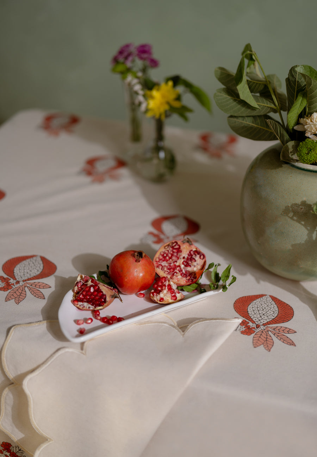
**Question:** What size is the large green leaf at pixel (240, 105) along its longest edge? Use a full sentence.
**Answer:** The physical length of the large green leaf at pixel (240, 105) comes to roughly 104mm.

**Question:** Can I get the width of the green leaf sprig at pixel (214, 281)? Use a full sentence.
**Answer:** For the green leaf sprig at pixel (214, 281), the width is 42mm.

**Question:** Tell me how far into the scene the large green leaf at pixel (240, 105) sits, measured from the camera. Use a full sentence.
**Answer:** In this image, the depth of the large green leaf at pixel (240, 105) is roughly 933mm.

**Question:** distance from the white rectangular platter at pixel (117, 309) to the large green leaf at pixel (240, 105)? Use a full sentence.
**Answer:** The distance from the white rectangular platter at pixel (117, 309) to the large green leaf at pixel (240, 105) is 400mm.

